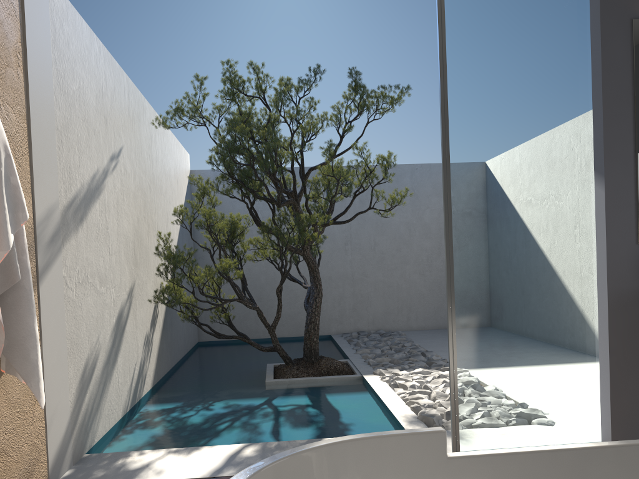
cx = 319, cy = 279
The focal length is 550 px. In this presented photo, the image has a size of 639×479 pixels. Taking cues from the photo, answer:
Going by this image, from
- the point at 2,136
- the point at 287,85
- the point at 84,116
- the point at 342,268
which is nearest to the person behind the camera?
the point at 2,136

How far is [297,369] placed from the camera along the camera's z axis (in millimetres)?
5940

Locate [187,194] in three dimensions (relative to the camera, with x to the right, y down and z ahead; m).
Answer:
(-2.02, -1.30, 8.43)

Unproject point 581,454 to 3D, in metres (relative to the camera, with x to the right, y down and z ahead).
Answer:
(0.72, 0.48, 1.52)

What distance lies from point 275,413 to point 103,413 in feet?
4.37

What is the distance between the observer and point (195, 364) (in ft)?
23.2

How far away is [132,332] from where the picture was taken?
4911mm

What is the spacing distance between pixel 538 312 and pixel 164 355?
431cm

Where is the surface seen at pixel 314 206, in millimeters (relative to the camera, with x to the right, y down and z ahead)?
(-55, -867, 6520)

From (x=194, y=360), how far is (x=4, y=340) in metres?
4.97

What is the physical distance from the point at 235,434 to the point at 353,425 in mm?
881

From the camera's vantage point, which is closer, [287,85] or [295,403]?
[295,403]

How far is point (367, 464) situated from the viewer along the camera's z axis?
1455 mm

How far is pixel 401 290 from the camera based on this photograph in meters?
9.13

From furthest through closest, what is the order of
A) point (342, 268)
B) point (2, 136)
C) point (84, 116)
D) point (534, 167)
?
point (342, 268) → point (84, 116) → point (534, 167) → point (2, 136)

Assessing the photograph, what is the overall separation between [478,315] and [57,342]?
2.47 m

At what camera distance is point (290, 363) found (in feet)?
19.9

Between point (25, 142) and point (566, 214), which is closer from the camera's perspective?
point (25, 142)

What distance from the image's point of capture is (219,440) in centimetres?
392

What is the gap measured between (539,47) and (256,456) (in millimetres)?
2963

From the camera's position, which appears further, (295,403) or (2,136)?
(295,403)

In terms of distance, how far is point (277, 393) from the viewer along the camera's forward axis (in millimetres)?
5303

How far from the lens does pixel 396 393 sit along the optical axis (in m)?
4.90
